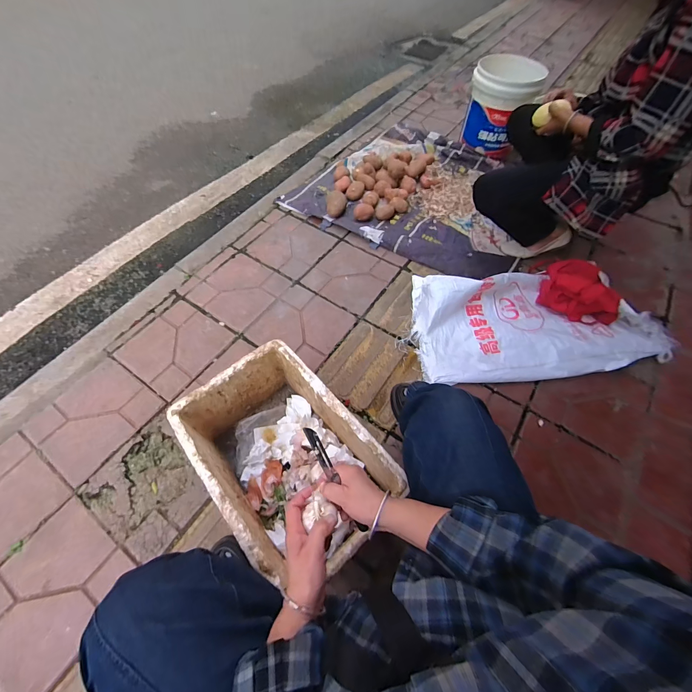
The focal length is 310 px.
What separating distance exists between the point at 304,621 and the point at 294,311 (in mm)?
917

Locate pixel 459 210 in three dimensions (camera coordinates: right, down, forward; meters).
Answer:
(0.514, -0.615, 1.408)

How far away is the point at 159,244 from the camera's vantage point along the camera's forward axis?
138.4cm

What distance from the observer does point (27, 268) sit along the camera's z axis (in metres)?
1.310

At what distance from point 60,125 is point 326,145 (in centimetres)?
162.8

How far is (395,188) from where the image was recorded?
1.439 metres

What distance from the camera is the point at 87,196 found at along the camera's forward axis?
1511mm

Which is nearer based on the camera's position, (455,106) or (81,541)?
(81,541)

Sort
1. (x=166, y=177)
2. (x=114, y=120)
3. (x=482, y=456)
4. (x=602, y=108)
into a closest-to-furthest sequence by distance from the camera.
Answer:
(x=482, y=456)
(x=602, y=108)
(x=166, y=177)
(x=114, y=120)

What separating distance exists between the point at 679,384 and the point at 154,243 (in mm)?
2047

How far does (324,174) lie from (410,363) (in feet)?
3.526

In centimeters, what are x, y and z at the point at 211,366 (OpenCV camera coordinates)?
(-44.9, 6.8, 103.9)

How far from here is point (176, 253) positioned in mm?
1361

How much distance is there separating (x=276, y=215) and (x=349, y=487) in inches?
50.72

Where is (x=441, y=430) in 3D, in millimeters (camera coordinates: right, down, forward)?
(139, 123, 453)

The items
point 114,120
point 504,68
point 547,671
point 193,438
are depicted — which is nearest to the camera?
point 547,671

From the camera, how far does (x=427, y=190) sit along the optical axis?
1492 millimetres

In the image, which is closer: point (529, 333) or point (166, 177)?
point (529, 333)

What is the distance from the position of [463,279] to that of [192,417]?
920 mm

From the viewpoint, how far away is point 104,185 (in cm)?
155.8

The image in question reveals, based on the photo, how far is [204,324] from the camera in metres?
1.110

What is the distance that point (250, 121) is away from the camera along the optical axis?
193.0cm

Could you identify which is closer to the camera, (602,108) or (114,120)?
(602,108)
